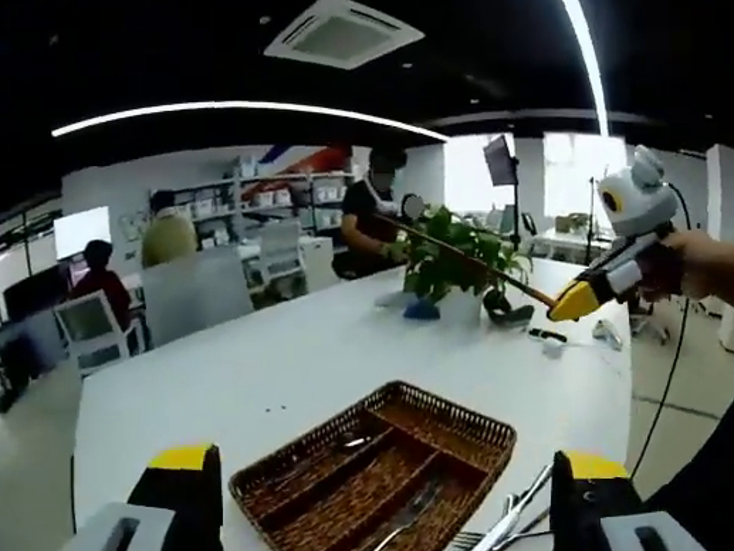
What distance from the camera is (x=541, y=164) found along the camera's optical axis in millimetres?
4484

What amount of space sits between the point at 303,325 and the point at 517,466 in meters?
0.744

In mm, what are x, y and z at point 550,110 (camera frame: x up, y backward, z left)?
(2659, -3465, -2721)

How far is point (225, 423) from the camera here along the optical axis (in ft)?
1.586

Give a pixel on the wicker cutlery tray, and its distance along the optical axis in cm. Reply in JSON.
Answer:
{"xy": [480, 429], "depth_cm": 40.6}

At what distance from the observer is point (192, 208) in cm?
392.4

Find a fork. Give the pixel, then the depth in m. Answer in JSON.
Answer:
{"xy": [395, 533], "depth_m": 0.258}

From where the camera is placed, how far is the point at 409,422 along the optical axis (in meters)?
0.470

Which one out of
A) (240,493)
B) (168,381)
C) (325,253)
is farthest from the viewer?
(325,253)

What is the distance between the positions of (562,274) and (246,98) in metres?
3.918

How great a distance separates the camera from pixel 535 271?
1.430 metres

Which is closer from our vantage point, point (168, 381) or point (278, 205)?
point (168, 381)

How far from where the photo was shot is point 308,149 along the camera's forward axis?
519.7 cm

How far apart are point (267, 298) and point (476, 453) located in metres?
2.753

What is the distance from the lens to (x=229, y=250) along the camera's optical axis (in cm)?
118.6

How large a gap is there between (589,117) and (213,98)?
5.262 meters

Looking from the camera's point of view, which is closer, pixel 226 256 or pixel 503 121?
pixel 226 256

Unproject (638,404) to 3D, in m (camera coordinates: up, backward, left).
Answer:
(-0.731, -1.116, -1.635)

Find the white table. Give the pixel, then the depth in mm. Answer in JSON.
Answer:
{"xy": [274, 351], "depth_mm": 778}

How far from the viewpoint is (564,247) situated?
112.71 inches
